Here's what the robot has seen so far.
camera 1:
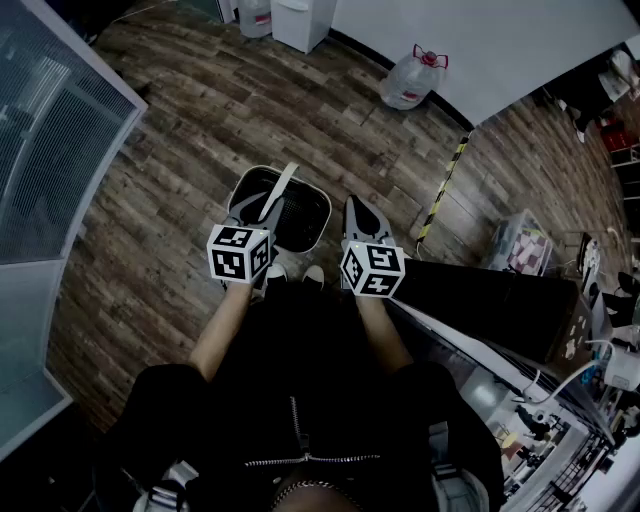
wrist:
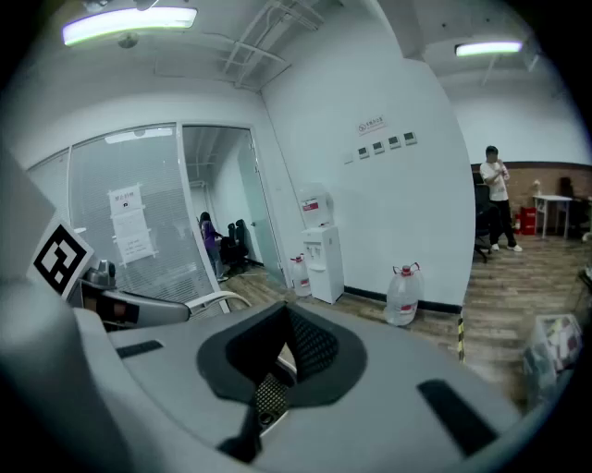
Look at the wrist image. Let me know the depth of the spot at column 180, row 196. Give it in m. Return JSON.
{"estimate_m": 1.05}
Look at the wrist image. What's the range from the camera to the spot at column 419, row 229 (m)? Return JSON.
{"estimate_m": 0.85}
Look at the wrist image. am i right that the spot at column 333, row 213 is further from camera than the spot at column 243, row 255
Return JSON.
{"estimate": false}
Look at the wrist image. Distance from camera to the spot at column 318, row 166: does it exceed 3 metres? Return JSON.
{"estimate": false}
